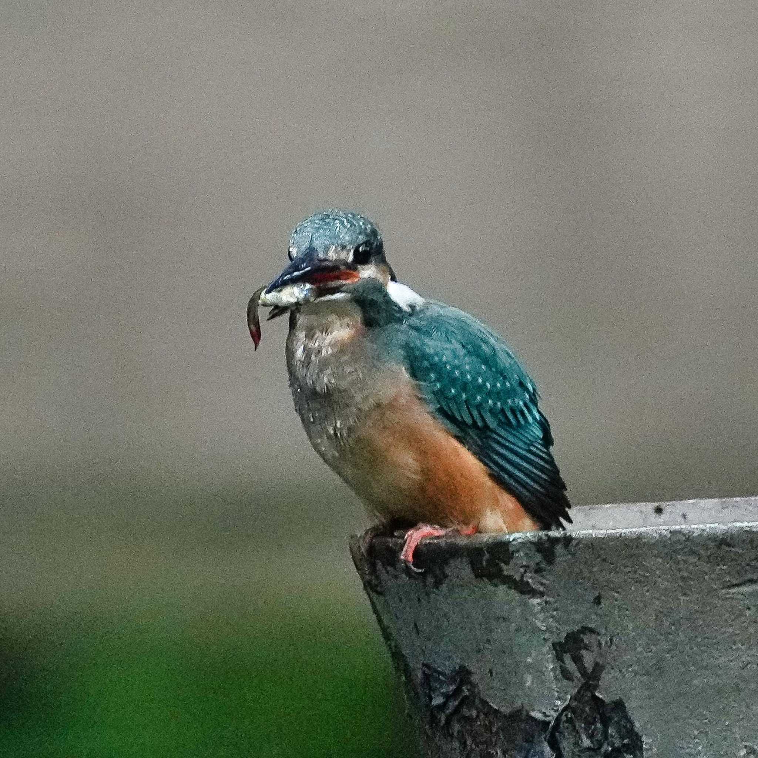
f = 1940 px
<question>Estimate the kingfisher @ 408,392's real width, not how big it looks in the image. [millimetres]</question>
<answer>~66 mm</answer>
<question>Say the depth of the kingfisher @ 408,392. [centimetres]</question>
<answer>~61.0 cm</answer>
